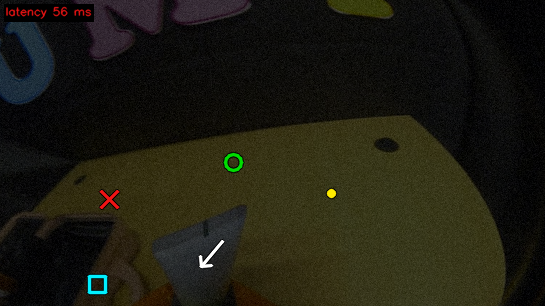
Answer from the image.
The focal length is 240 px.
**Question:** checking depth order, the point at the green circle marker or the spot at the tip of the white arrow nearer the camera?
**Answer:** For the point at the green circle marker versus the spot at the tip of the white arrow, closer to the camera is the spot at the tip of the white arrow.

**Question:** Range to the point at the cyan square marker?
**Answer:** Measured from the camera, the point at the cyan square marker is 7 in away.

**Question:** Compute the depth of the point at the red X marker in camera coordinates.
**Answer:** The point at the red X marker appears at a camera distance of 17 in.

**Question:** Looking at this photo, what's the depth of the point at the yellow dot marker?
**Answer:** The point at the yellow dot marker appears at a camera distance of 15 in.

